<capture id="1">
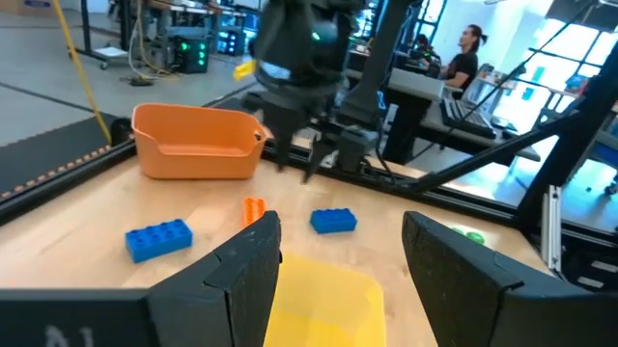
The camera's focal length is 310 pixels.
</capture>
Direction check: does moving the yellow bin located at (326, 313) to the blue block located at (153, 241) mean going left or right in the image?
left
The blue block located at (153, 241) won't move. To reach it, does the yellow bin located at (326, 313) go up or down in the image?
up
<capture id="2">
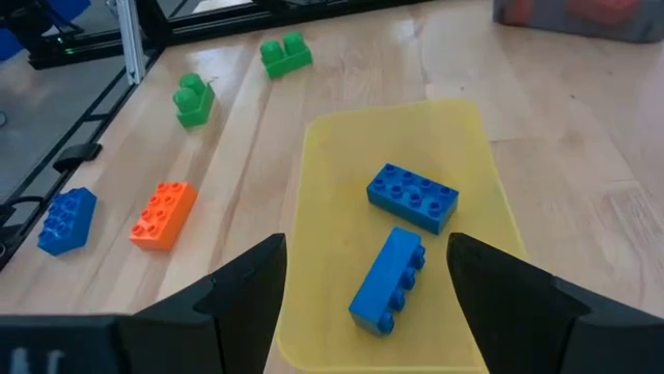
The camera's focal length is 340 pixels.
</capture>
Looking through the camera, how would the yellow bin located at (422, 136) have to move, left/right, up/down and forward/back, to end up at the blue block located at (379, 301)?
left by 5 centimeters, down by 11 centimeters, back by 8 centimeters
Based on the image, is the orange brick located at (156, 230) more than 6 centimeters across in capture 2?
nope
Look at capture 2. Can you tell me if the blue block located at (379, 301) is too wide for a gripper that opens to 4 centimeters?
nope
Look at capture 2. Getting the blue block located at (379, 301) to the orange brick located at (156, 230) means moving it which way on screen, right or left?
left
